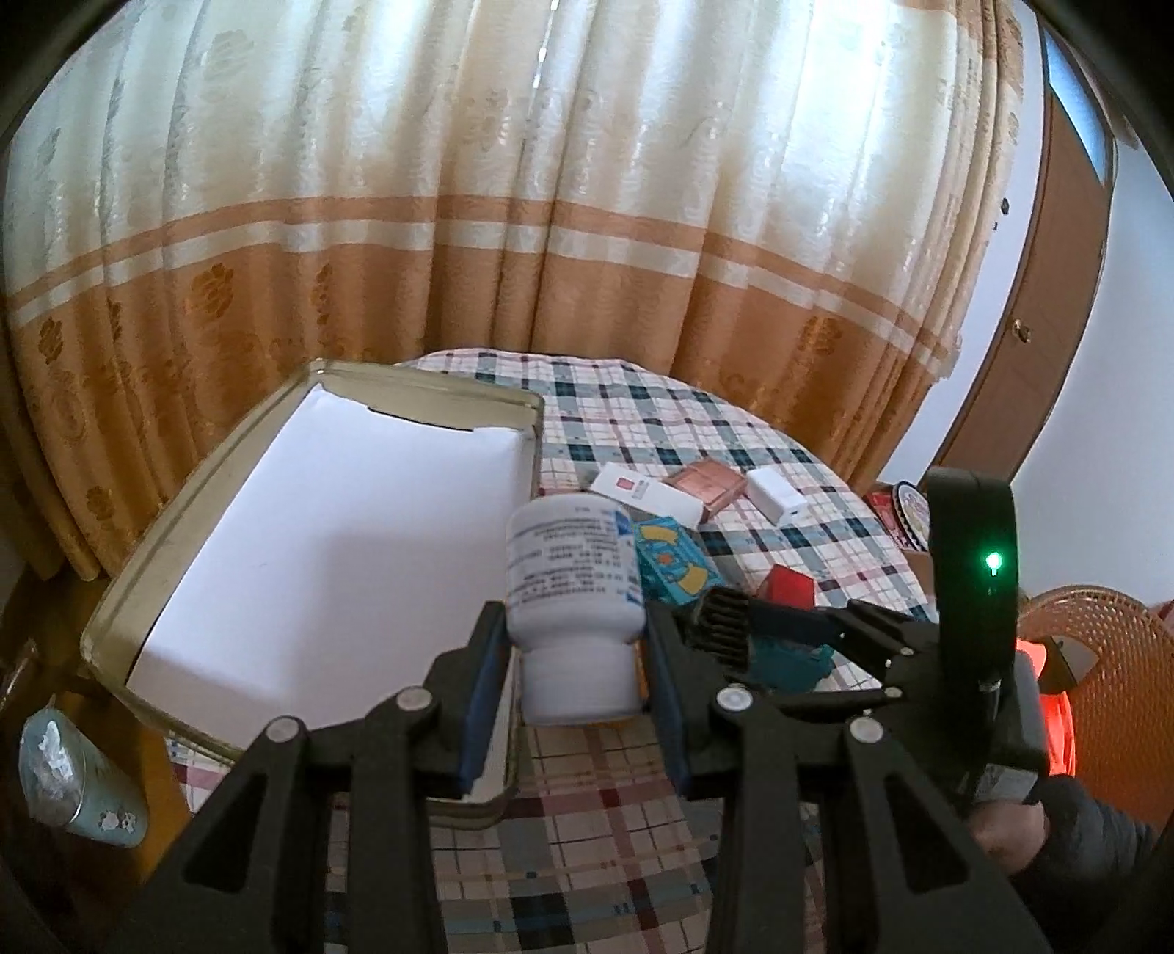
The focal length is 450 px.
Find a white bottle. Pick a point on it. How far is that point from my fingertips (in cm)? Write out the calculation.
Where the fingertips would meet: at (573, 619), depth ~ 13.1 cm
White bottle: at (572, 601), depth ~ 9.8 cm
Ahead = object depth - fingertip depth = 9.8 - 13.1 = -3.3 cm
Right of the fingertips ~ 0.0 cm
Down from the fingertips ~ -1.3 cm
Straight-line distance = sqrt(ahead**2 + right**2 + down**2) = sqrt((-3.3)**2 + 0.0**2 + (-1.3)**2) = 3.5 cm
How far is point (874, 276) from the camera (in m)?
0.556
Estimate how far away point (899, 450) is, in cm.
101.4
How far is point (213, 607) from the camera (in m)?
0.173
